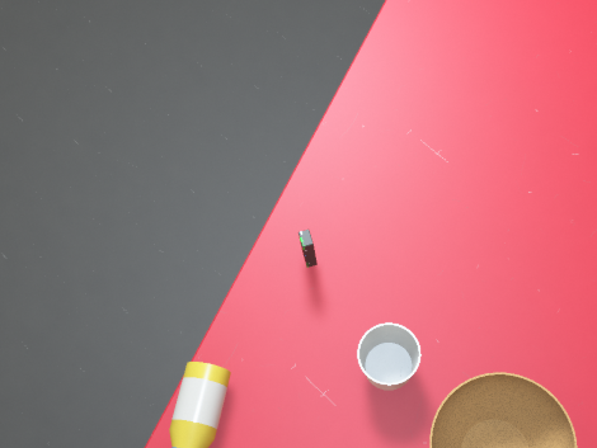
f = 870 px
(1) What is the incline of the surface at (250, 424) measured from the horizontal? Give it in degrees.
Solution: 0
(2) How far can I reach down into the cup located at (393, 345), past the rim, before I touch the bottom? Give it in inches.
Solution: 1.8
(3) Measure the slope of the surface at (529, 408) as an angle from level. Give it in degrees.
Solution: 54
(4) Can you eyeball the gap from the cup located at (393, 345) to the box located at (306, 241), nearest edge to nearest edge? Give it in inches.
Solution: 3.9
